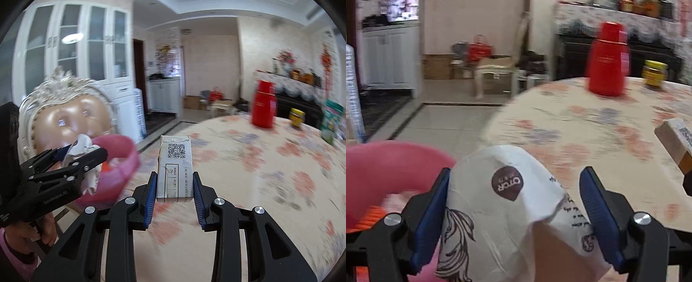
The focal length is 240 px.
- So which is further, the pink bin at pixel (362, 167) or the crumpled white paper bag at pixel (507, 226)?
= pink bin
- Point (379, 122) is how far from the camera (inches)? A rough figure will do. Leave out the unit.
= 86
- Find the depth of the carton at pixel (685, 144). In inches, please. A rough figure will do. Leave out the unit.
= 5
